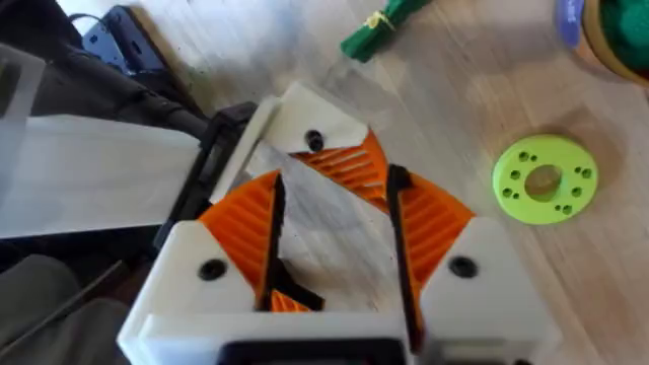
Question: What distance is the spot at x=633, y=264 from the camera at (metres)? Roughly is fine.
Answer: 0.38

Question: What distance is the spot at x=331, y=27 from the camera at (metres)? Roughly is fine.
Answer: 0.36

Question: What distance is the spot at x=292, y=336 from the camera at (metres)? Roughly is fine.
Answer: 0.10

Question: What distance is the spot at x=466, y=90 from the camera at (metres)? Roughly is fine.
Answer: 0.36

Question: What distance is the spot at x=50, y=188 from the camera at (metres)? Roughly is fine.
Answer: 0.16

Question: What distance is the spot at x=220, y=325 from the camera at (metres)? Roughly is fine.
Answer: 0.10

